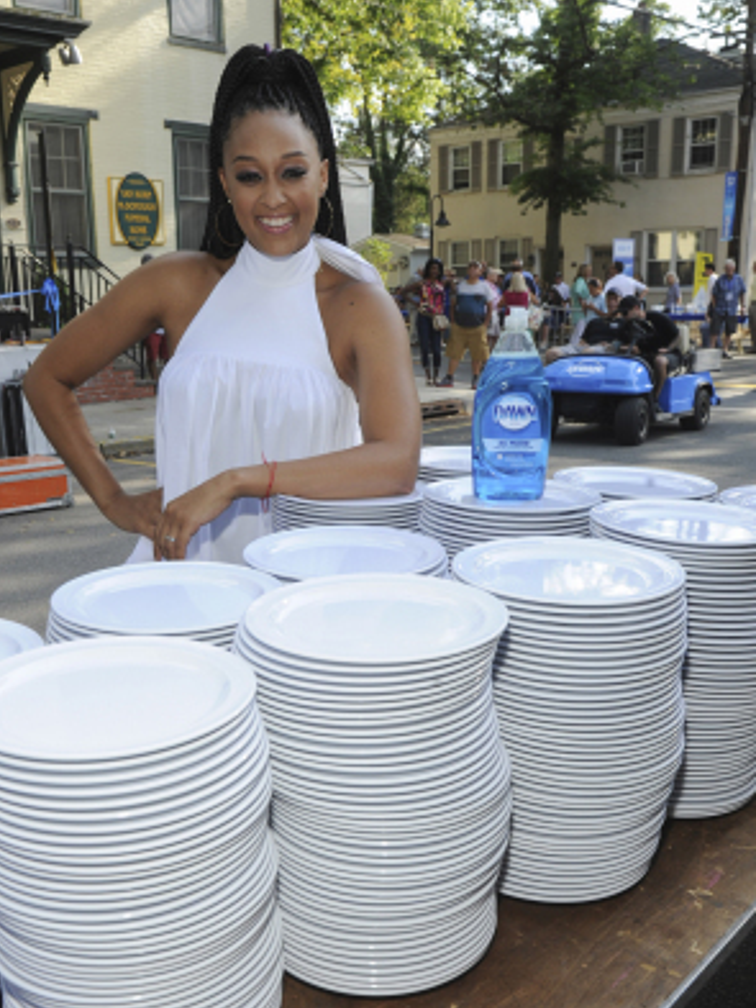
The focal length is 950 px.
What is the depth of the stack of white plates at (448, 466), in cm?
262.1
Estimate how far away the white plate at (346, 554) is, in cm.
177.2
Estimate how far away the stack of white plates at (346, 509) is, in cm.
205.9
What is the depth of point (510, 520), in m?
1.909
